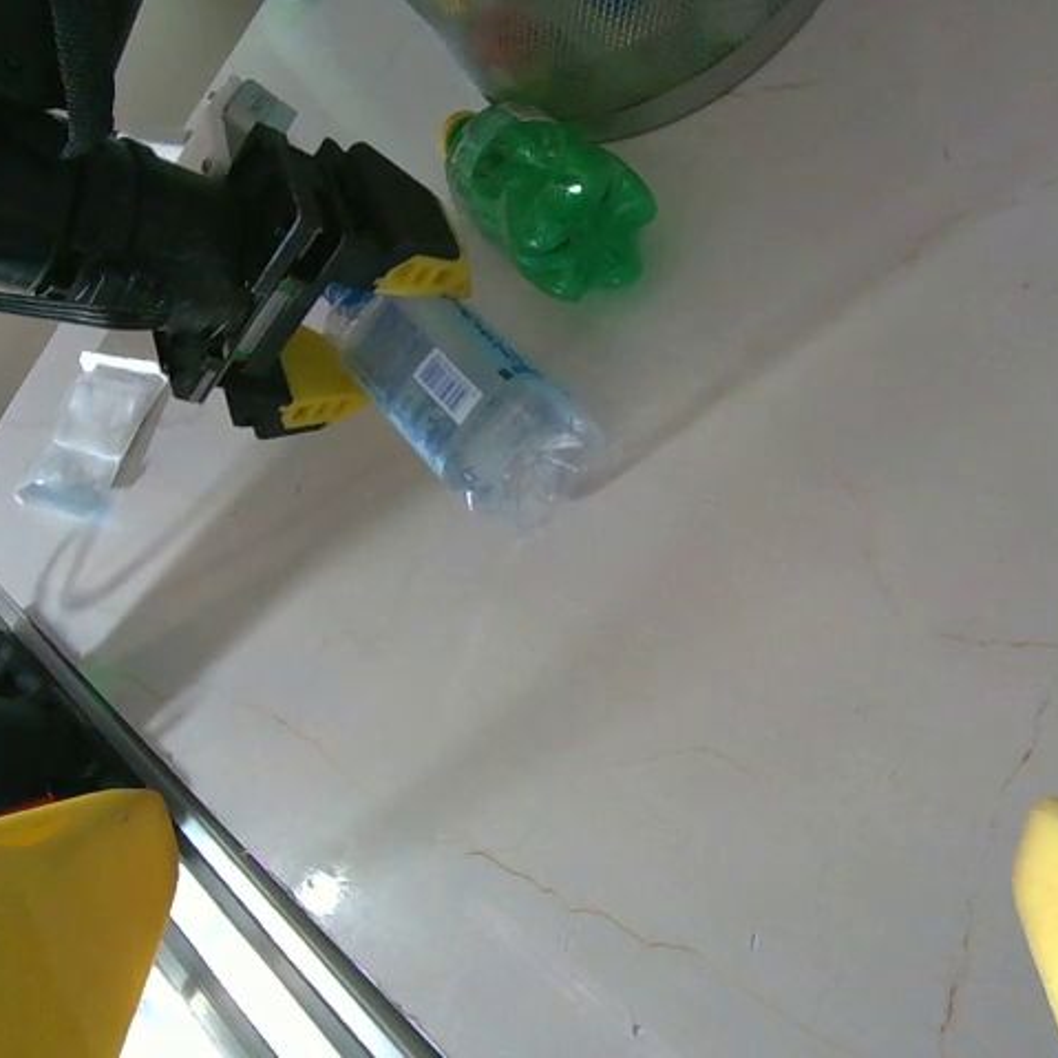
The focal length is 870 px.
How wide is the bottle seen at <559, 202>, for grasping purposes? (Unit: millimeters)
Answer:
~57 millimeters
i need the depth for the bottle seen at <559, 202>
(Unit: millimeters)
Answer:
~340 millimeters
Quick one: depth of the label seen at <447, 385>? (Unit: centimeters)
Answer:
~34.1 centimeters
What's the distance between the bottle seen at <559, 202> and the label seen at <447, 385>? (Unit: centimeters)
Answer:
~8.5 centimeters
